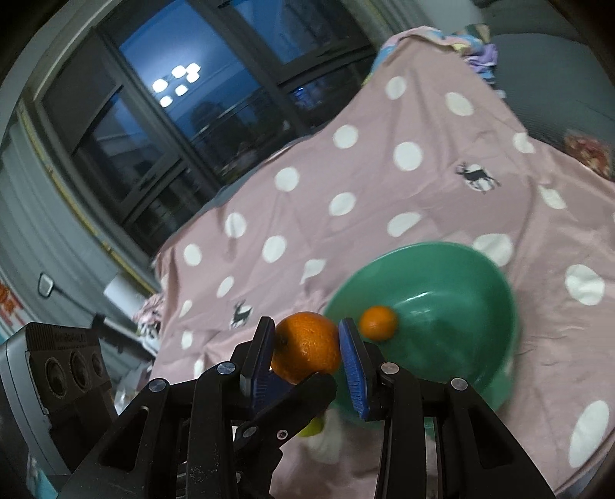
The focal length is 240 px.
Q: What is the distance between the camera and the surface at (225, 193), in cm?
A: ~71.1 centimeters.
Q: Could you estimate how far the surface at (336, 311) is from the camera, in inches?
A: ~10.8 inches.
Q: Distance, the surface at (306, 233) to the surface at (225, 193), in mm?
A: ~340 millimeters.
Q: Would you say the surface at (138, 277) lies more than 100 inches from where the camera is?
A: No.
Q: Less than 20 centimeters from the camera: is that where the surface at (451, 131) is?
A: No.
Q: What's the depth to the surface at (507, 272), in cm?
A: ~22.3 centimeters.
